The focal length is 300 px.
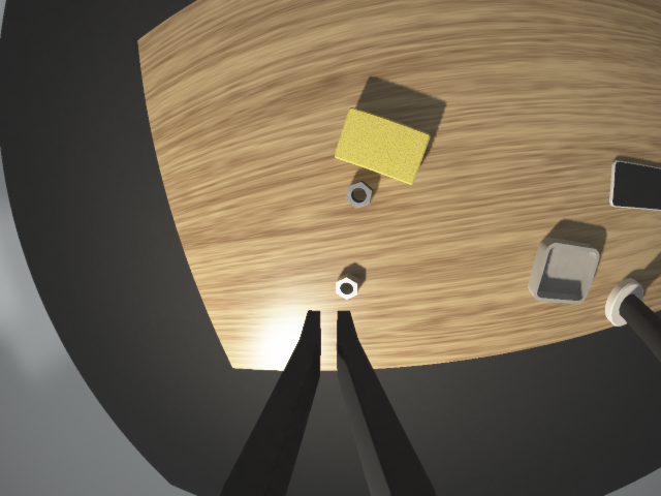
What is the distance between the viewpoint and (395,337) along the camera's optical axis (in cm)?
46.8

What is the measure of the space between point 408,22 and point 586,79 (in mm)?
275

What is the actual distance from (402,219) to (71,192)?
2.636 m

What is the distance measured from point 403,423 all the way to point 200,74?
2.081 metres

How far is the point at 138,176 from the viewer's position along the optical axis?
1524 mm

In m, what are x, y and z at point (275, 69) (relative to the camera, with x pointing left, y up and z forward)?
(0.079, 0.256, 0.367)

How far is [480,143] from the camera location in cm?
34.2

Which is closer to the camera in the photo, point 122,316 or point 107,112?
point 107,112

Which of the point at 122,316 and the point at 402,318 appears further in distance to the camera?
the point at 122,316

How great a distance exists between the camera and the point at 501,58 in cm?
29.3

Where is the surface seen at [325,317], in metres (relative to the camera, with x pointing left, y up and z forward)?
(0.008, -0.116, 0.484)

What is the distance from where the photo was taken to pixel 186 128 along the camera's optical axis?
42.6cm

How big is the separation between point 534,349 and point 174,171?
181.6 cm

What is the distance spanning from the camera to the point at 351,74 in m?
0.349

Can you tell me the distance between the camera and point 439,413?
5.301 feet

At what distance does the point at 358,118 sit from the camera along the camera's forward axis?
33.6cm

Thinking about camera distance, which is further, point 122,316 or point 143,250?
point 122,316
